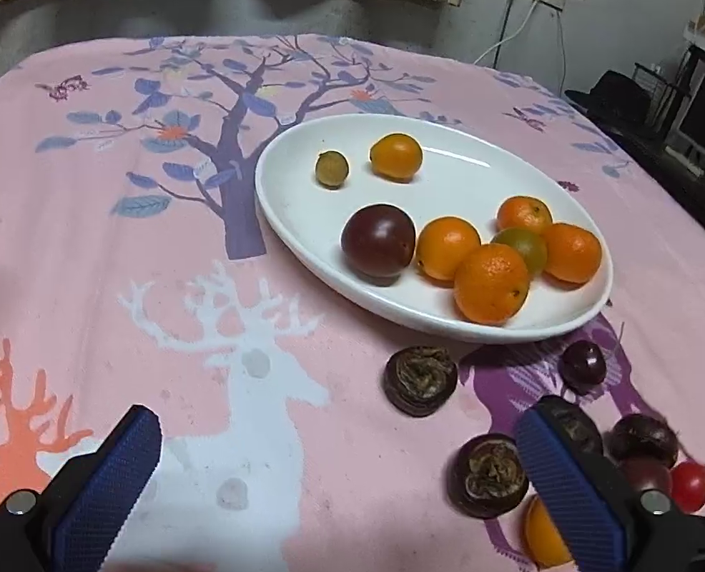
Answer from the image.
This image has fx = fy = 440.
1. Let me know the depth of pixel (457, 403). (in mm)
212 mm
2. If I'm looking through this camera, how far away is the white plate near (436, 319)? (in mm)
200 mm
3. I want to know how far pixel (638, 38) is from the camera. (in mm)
1132 mm
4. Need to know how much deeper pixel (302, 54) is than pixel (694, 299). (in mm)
236 mm
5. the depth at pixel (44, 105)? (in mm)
354 mm
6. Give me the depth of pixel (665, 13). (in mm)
1052 mm
